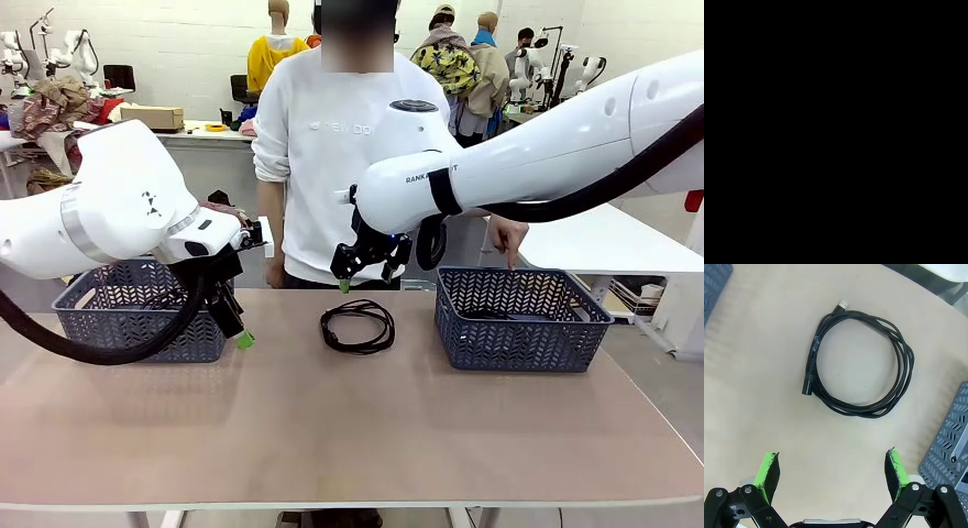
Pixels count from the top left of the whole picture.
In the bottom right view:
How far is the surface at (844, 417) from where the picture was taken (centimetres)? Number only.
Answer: 32.4
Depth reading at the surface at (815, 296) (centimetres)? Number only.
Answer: 30.4
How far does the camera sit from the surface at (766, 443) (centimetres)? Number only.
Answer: 32.6
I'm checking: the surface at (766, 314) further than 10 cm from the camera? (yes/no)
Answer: yes
